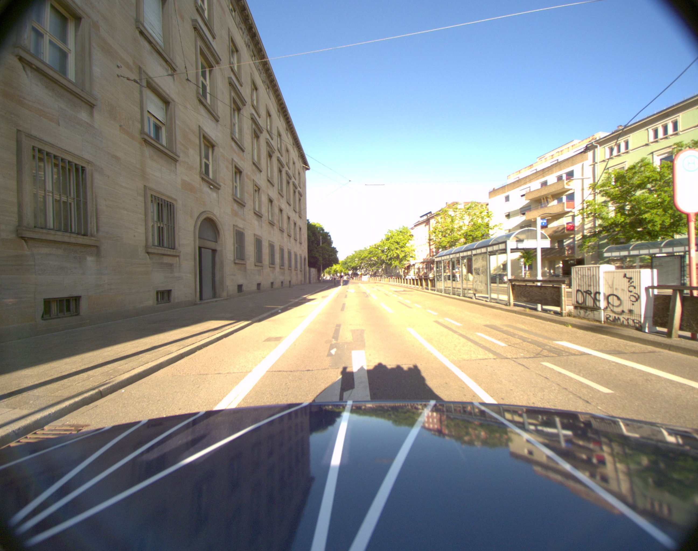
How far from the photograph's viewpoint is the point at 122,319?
7.90 meters

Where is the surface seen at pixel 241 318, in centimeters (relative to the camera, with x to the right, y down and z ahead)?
(-418, 155, 945)

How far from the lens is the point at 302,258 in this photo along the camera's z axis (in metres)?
36.0

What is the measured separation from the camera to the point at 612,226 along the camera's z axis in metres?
22.8

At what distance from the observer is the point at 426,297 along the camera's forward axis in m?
16.2

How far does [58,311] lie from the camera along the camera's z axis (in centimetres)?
646

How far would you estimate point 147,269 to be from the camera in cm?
900

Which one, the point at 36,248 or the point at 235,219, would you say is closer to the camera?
the point at 36,248

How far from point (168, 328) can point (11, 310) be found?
9.75ft

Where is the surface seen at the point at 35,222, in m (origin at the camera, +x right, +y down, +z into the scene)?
(-7.41, -1.31, 5.76)

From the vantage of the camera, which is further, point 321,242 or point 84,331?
point 321,242

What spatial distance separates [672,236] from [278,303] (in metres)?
35.3

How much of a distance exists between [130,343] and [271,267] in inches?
653

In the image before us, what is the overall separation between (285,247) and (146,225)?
18775 mm

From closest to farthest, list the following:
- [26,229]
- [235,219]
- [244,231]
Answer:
1. [26,229]
2. [235,219]
3. [244,231]

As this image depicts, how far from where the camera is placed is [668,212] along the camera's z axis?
58.8 feet

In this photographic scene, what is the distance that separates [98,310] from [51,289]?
51.4 inches

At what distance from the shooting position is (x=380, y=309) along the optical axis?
11518 millimetres

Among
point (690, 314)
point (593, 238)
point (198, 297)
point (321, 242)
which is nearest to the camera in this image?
point (690, 314)

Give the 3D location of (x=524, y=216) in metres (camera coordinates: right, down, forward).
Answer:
(26.09, -9.30, 36.73)

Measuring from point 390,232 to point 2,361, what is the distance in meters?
67.9

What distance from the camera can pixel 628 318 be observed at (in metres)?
5.47

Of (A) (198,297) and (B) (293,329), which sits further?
(A) (198,297)
